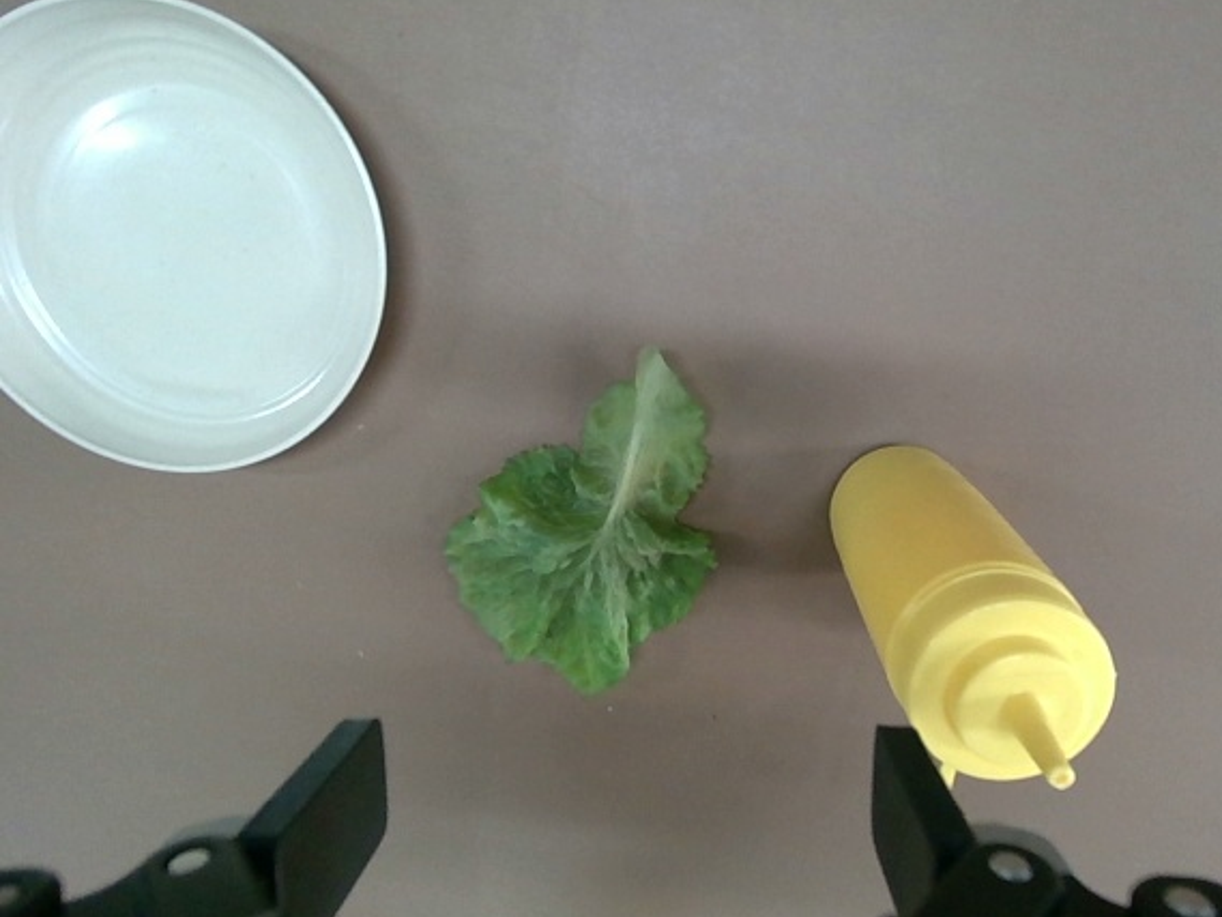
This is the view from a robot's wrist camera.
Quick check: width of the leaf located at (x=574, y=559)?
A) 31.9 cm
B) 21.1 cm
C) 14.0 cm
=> C)
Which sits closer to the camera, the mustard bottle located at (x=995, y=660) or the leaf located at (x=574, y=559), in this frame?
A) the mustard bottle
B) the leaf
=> A)
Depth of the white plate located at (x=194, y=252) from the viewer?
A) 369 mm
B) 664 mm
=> A)
